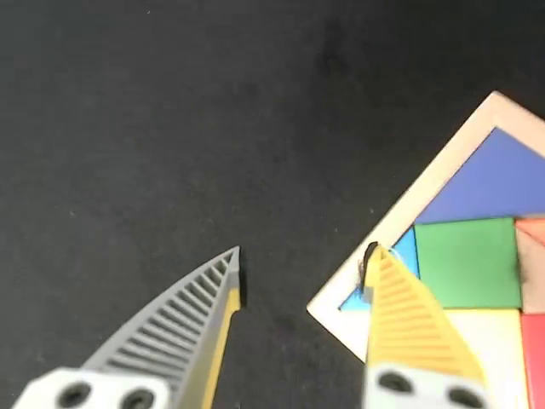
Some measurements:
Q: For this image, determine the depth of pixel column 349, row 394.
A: 7 in.
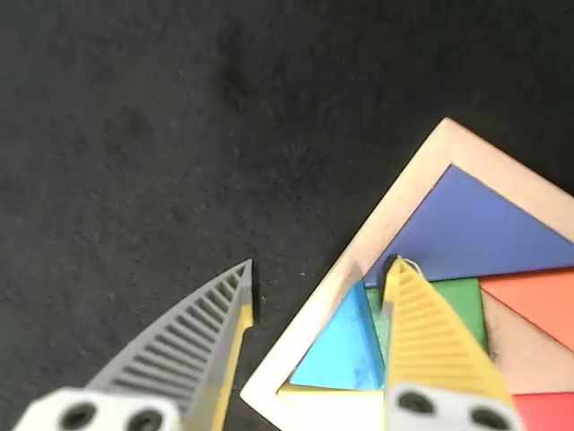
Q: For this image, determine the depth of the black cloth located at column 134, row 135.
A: 6 in.
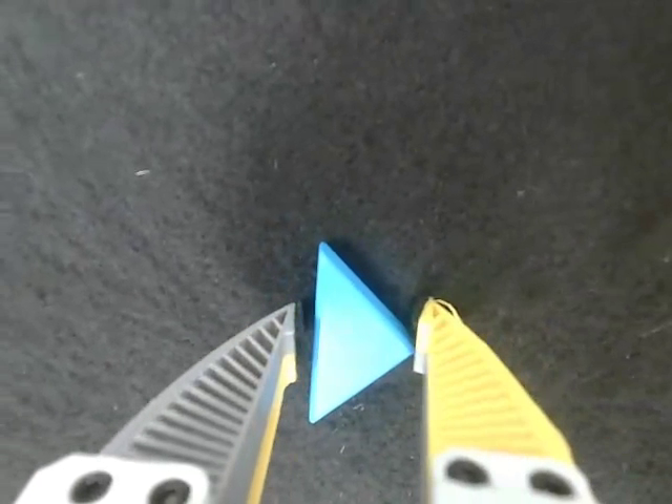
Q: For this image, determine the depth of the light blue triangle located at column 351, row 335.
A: 4 in.
